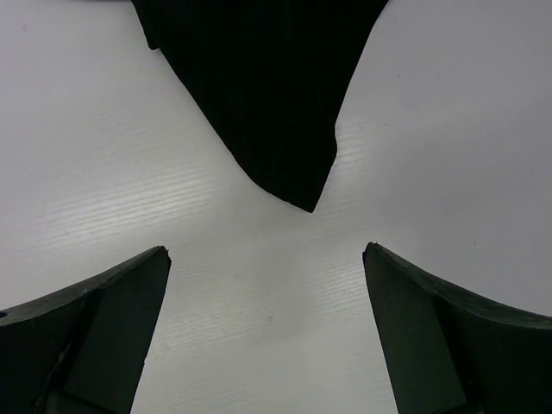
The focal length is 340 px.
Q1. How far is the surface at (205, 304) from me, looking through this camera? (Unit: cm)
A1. around 27.6 centimetres

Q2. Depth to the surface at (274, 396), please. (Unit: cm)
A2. around 28.1 centimetres

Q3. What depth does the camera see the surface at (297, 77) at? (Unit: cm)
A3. around 26.4 centimetres

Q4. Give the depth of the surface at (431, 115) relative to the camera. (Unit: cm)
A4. around 27.3 centimetres

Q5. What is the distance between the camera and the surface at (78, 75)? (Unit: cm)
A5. around 26.6 centimetres

